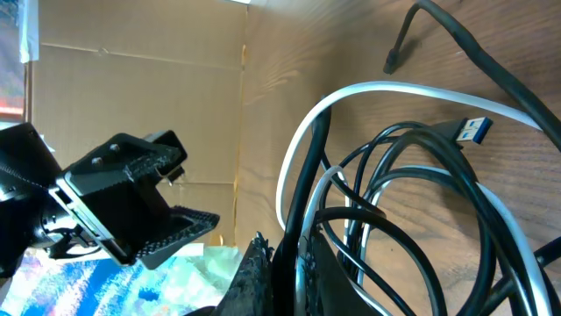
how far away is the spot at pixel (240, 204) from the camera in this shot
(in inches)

Close to 35.1 in.

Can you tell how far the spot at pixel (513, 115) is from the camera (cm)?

About 15.6 cm from the camera.

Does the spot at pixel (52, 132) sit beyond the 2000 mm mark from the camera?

no

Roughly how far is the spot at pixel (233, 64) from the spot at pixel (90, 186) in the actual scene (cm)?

Around 80.3 cm.

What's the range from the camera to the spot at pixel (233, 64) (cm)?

Somewhere near 94.0 cm.

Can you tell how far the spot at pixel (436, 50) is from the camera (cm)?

Looks like 20.9 cm.

